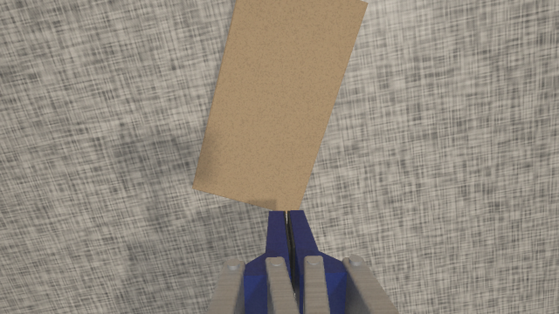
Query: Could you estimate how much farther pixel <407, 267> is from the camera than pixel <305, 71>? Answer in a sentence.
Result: The range offset of pixel <407, 267> beyond pixel <305, 71> is 7.6cm.
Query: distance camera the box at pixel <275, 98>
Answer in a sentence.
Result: The distance from the camera to the box at pixel <275, 98> is 19.1cm.
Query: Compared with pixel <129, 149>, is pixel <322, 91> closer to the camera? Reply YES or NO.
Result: YES
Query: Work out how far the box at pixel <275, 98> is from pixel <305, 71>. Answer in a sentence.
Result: The straight-line distance between the box at pixel <275, 98> and pixel <305, 71> is 2.2cm.
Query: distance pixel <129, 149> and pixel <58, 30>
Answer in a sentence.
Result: Measured in 3D, the distance from pixel <129, 149> to pixel <58, 30> is 8.6cm.
